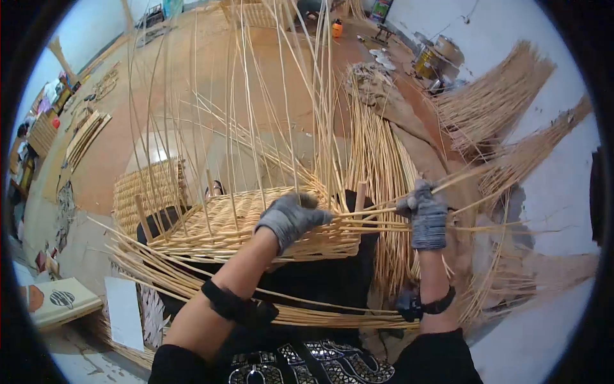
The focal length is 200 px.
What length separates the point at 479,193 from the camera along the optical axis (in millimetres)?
1055

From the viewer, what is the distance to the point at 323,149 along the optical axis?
102.9 centimetres

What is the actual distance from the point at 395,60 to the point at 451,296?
241.1 cm

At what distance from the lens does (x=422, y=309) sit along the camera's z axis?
0.26m

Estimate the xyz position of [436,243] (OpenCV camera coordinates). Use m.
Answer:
(0.199, 0.070, 0.245)

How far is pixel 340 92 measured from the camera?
1.22 meters

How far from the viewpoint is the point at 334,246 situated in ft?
1.15

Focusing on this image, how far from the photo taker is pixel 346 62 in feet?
4.42

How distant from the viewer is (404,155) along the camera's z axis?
100.8 centimetres

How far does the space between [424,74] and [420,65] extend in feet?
0.40

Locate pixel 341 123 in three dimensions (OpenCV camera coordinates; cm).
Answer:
(21.4, -44.6, 110.7)

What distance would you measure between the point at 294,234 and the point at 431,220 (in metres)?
0.20

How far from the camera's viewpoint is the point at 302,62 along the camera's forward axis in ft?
4.13

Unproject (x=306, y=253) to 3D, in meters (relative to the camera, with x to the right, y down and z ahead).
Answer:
(0.002, 0.102, 0.352)

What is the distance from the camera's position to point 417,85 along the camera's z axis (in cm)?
150.3

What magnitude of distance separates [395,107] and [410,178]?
53.2 centimetres
